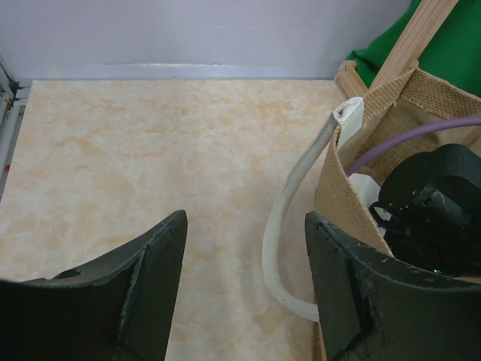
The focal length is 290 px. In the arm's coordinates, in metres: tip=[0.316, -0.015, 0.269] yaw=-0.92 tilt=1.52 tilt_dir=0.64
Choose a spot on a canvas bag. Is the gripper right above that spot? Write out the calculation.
Canvas bag: pixel (416, 99)
Spot straight below the gripper: (219, 324)
Error right in the image ≈ 0.173 m
Error up in the image ≈ 0.164 m
Image right, in the arm's axes = (cos(yaw), sin(yaw)) = (cos(-0.92), sin(-0.92)) = (0.606, -0.796)
Image up, in the arm's axes = (-sin(yaw), cos(yaw)) = (0.796, 0.606)
Move = error right × image right + error up × image up = 0.173 × (0.606, -0.796) + 0.164 × (0.796, 0.606) = (0.235, -0.038) m
New position = tip + move = (0.316, -0.015) + (0.235, -0.038) = (0.551, -0.053) m
Distance to move = √(0.235² + (-0.038)²) = 0.238 m
Lined up (within 0.02 m)? 0.238 ≥ 0.02, so no
